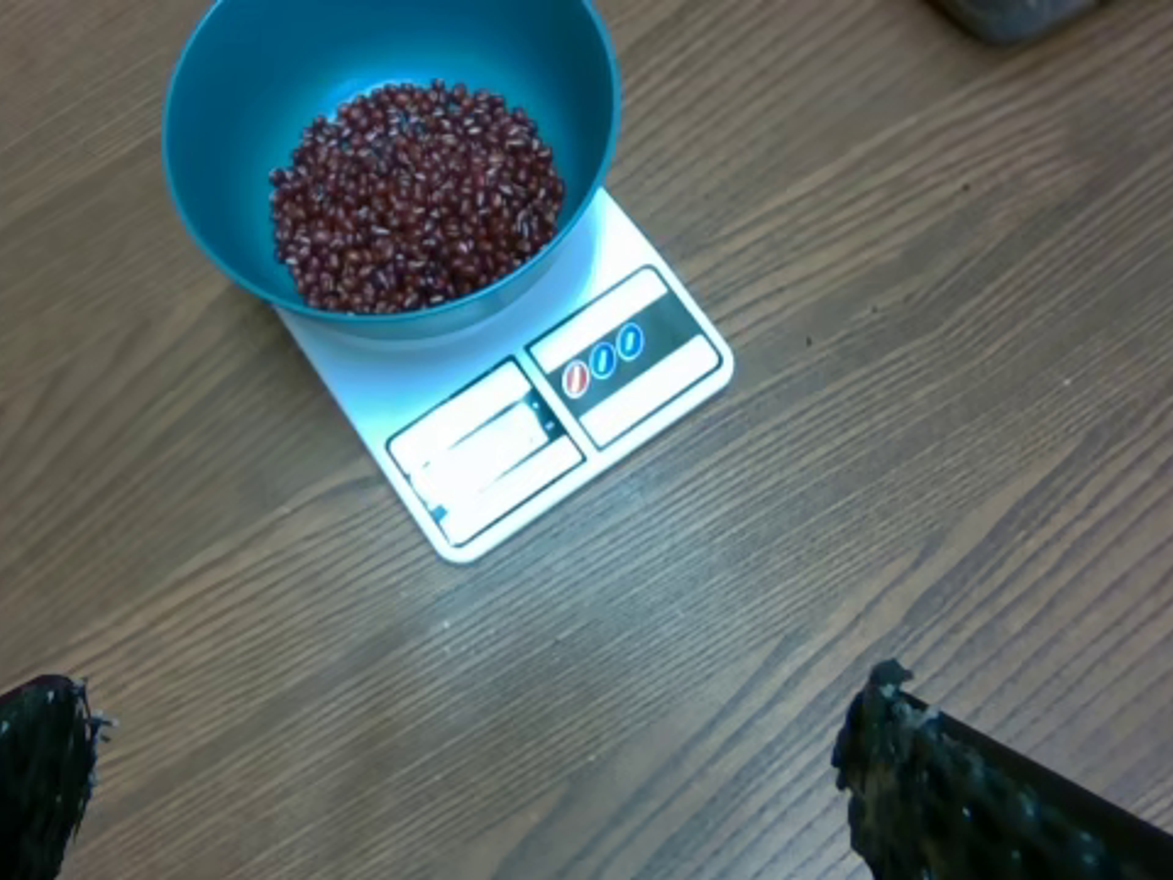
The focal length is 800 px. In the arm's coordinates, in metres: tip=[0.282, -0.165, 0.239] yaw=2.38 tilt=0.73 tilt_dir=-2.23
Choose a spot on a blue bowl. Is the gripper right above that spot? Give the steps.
Blue bowl: at (282, 57)
Spot straight below the gripper: (524, 679)
Gap right in the picture ≈ -0.098 m
Gap up in the picture ≈ 0.252 m
Picture right, in the arm's axes = (cos(yaw), sin(yaw)) = (cos(2.38), sin(2.38)) = (-0.724, 0.690)
Picture up, in the arm's axes = (-sin(yaw), cos(yaw)) = (-0.690, -0.724)
Move = gap right × picture right + gap up × picture up = -0.098 × (-0.724, 0.690) + 0.252 × (-0.690, -0.724) = (-0.103, -0.250) m
Target = tip + move = (0.282, -0.165) + (-0.103, -0.250) = (0.179, -0.415) m
Length of the move = √((-0.103)² + (-0.250)²) = 0.270 m
Lined up (within 0.02 m)? 0.270 ≥ 0.02, so no
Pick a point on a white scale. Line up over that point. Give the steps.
White scale: at (504, 407)
Spot straight below the gripper: (524, 679)
Gap right in the picture ≈ -0.007 m
Gap up in the picture ≈ 0.113 m
Picture right, in the arm's axes = (cos(yaw), sin(yaw)) = (cos(2.38), sin(2.38)) = (-0.724, 0.690)
Picture up, in the arm's axes = (-sin(yaw), cos(yaw)) = (-0.690, -0.724)
Move = gap right × picture right + gap up × picture up = -0.007 × (-0.724, 0.690) + 0.113 × (-0.690, -0.724) = (-0.073, -0.087) m
Target = tip + move = (0.282, -0.165) + (-0.073, -0.087) = (0.209, -0.252) m
Length of the move = √((-0.073)² + (-0.087)²) = 0.114 m
Lined up before moving (within 0.02 m)? 0.114 ≥ 0.02, so no
